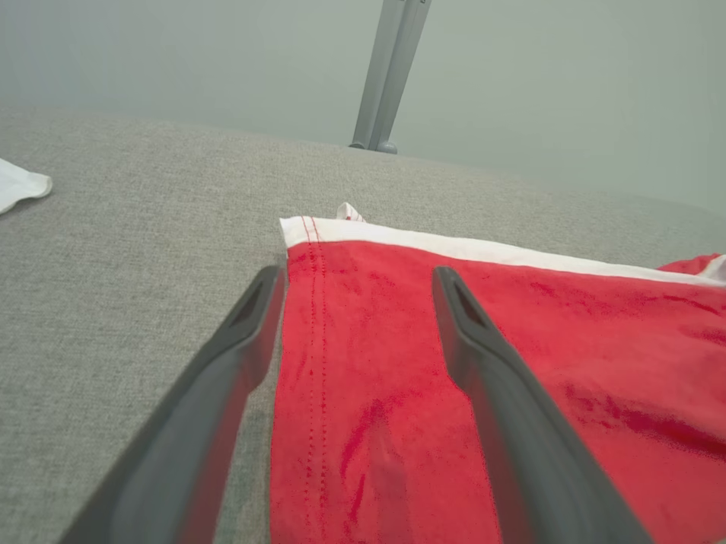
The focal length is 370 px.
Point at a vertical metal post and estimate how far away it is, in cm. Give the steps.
Location: (378, 96)
Opposite edges: (369, 66), (408, 75)
Span in the image = sqrt((408 - 369)^2 + (75 - 66)^2) = 40 px
Actual span: about 6.7 cm
Distance from the camera = focal length * actual span / span in the image = 370 * 6.7 / 40 = 62.0 cm
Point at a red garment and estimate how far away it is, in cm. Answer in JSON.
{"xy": [683, 367], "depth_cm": 18.0}
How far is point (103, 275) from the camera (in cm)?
17.9
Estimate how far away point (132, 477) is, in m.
0.053
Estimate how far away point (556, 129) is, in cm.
69.9
